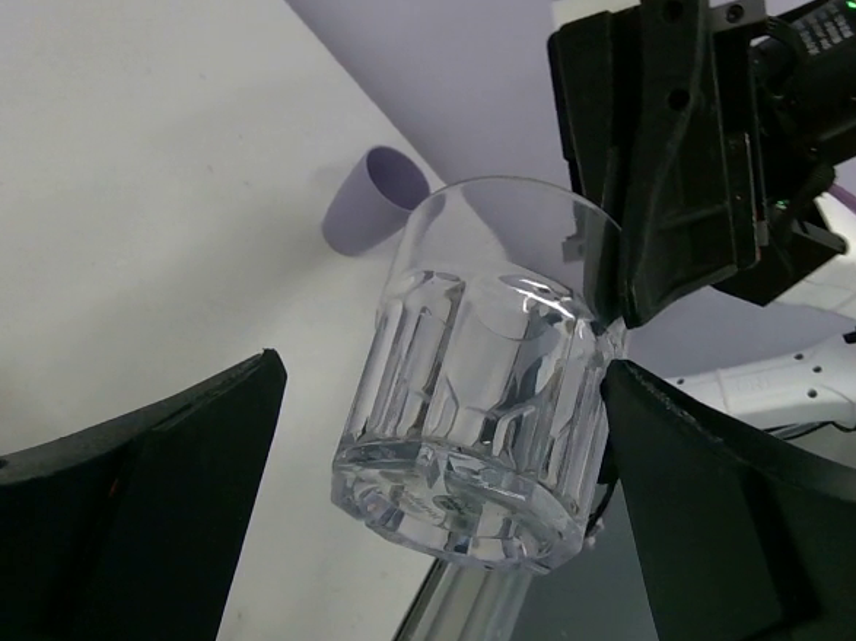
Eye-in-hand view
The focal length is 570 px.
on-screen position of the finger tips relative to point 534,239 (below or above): below
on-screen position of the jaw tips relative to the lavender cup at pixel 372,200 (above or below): below
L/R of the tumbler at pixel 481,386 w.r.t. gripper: right
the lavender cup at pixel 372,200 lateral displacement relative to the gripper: 0.083 metres left
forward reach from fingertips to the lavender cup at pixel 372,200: 0.324 metres
